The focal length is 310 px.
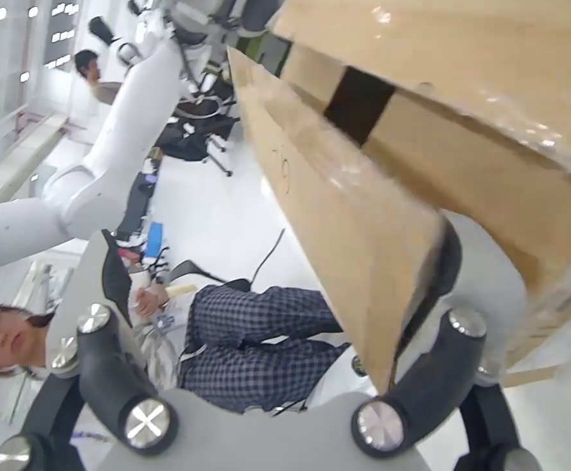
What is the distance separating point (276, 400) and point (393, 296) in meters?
0.841

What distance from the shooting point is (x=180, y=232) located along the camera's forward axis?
363.7cm

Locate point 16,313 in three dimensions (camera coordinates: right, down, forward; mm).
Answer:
(-759, 224, 829)

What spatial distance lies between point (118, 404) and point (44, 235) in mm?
507

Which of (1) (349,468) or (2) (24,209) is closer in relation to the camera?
(1) (349,468)

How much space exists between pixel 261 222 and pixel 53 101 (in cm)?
604.8

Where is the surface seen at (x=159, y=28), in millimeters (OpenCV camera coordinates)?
(-181, -295, 404)

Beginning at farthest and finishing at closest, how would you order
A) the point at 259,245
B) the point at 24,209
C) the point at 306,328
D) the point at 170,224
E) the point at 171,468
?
the point at 170,224 → the point at 259,245 → the point at 306,328 → the point at 24,209 → the point at 171,468

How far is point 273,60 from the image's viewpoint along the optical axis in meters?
1.675

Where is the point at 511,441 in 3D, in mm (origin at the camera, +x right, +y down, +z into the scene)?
(51, 47, 68)

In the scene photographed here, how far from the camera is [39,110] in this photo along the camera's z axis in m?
5.474

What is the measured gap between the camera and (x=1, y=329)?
0.772m

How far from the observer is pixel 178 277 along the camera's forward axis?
3.830 ft

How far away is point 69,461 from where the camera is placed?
66mm

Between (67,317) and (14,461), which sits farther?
(67,317)

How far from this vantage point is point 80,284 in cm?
9.2

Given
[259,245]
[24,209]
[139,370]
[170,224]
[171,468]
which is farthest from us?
[170,224]

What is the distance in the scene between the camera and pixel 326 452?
0.056m

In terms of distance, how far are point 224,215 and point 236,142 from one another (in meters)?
0.688

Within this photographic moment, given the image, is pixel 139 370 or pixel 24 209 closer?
pixel 139 370

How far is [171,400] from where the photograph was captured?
62mm

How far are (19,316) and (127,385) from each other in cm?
106.2

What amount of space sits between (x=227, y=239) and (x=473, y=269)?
2409mm
